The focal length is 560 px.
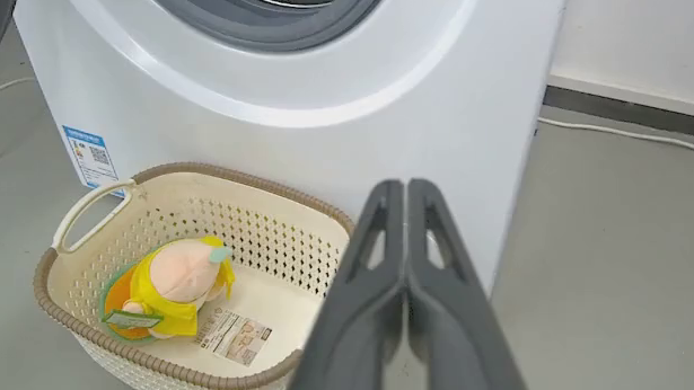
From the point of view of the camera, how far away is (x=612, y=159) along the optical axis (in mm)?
931

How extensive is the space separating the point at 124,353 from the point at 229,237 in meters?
0.246

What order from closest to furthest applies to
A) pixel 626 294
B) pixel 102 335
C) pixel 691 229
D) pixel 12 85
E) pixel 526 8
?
pixel 526 8
pixel 102 335
pixel 626 294
pixel 691 229
pixel 12 85

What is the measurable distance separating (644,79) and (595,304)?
0.460 metres

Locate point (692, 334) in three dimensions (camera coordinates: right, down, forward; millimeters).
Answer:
(435, 177, 669)

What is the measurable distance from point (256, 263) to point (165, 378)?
0.783ft

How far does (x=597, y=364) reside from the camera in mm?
648

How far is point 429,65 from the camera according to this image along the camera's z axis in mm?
482

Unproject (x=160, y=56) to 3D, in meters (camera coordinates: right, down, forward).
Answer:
(-0.208, -0.156, 0.630)

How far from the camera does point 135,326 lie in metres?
0.600

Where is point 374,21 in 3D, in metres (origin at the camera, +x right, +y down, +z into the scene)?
(0.025, -0.158, 0.495)

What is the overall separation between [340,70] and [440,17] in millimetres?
121

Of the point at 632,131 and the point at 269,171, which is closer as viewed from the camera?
the point at 269,171

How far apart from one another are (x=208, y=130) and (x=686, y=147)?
823 mm

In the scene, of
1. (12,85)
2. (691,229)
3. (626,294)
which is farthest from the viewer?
(12,85)

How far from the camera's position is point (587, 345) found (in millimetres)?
667

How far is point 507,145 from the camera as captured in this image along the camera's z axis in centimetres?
49.8

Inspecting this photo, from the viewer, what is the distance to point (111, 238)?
65.4 cm

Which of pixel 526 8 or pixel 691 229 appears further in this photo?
pixel 691 229

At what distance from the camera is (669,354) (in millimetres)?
653

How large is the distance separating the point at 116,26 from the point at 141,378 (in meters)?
0.374

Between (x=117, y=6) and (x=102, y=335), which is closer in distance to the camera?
(x=102, y=335)

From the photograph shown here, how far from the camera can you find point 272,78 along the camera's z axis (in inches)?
22.96
